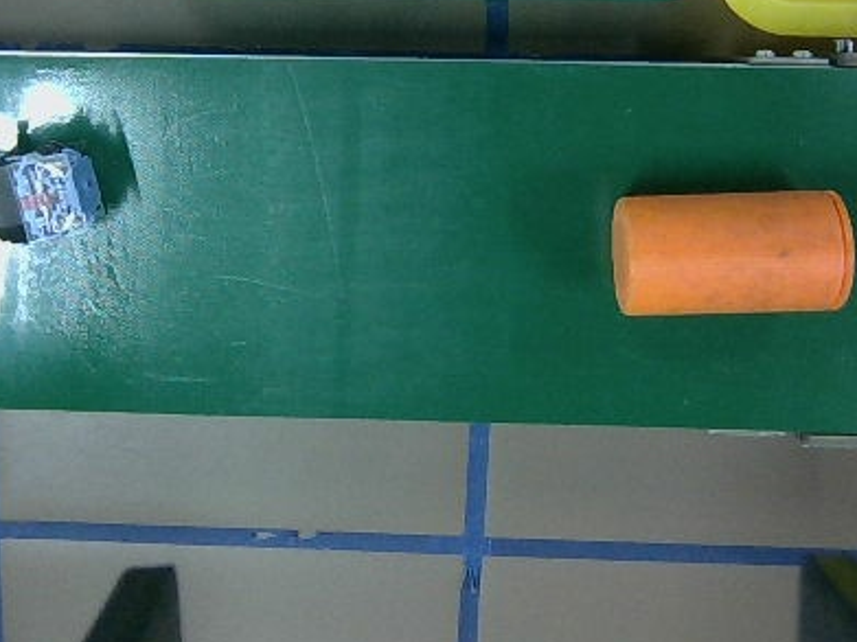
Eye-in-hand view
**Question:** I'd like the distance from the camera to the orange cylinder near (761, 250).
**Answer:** 38.2 cm

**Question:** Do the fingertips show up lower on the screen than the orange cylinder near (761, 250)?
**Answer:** Yes

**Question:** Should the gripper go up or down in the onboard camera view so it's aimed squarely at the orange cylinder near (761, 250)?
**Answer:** Up

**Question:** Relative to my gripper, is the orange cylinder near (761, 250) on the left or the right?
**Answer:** Right

